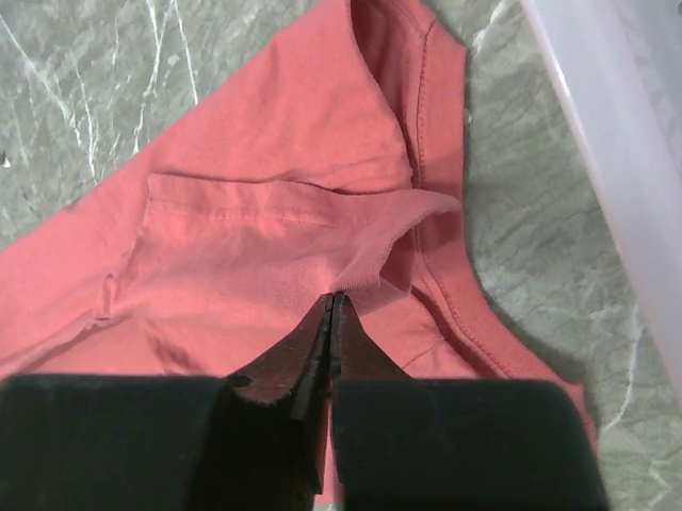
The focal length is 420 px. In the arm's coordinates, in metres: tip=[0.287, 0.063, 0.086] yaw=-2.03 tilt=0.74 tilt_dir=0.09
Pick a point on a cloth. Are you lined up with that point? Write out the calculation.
Cloth: at (306, 183)
Where the gripper would land if lowered vertically: (356, 289)
Offset right in the picture ≈ -0.051 m
Offset up in the picture ≈ 0.035 m
Picture right, in the arm's axes = (cos(yaw), sin(yaw)) = (cos(-2.03), sin(-2.03)) = (-0.443, -0.896)
Picture up, in the arm's axes = (-sin(yaw), cos(yaw)) = (0.896, -0.443)
Move = offset right * picture right + offset up * picture up = -0.051 * (-0.443, -0.896) + 0.035 * (0.896, -0.443) = (0.054, 0.030) m
Target = tip + move = (0.287, 0.063) + (0.054, 0.030) = (0.341, 0.093) m
Distance to move = sqrt(0.054^2 + 0.030^2) = 0.062 m
Lined up (within 0.02 m)? 0.062 >= 0.02, so no
